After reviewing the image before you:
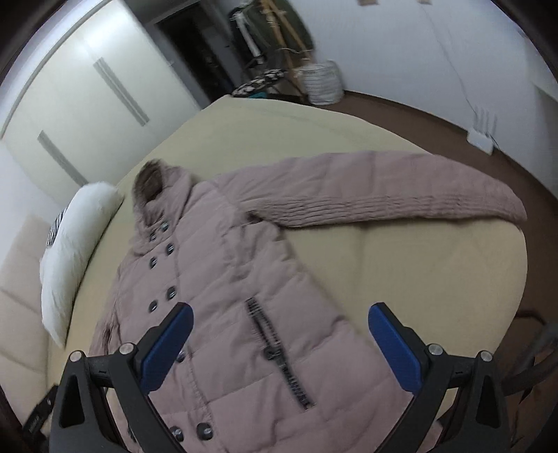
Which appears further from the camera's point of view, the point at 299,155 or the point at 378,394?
the point at 299,155

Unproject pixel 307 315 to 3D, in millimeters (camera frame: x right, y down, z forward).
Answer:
(33, 80, 219)

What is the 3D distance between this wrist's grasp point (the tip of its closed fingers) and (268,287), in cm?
12.2

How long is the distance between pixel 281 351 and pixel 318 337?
0.132 feet

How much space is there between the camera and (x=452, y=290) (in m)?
0.186

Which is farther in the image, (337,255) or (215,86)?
(215,86)

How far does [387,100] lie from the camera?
4.571 ft

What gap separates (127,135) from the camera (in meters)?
1.504

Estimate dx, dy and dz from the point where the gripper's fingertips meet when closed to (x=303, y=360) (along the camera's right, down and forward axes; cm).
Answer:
(2.5, 8.1, 5.9)

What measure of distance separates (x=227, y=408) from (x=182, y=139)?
1161 millimetres

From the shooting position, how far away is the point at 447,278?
7.72 inches

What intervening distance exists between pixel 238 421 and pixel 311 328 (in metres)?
0.132

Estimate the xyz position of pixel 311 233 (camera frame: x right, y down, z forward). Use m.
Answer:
(0.048, -0.011, 0.300)

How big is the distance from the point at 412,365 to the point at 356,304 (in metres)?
0.176

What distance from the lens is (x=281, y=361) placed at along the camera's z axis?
0.635 feet

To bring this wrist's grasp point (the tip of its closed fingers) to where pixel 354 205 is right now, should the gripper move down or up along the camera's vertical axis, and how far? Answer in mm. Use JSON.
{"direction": "up", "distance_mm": 86}

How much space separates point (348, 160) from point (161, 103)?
2.094 metres

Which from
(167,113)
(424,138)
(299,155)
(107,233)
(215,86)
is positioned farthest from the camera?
(215,86)

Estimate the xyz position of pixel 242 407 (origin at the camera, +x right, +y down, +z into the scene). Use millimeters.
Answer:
(-36, 171, 170)

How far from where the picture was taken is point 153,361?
0.210 ft

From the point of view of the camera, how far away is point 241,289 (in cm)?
25.7

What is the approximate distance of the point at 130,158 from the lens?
1.658 m

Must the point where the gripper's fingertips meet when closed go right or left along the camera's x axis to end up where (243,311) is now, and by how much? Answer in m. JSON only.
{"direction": "left", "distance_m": 0.040}

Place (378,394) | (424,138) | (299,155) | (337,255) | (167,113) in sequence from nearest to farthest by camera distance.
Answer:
(378,394)
(337,255)
(299,155)
(424,138)
(167,113)

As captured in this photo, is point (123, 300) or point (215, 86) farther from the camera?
point (215, 86)

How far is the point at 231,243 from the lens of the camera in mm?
302

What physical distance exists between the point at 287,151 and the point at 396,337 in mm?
454
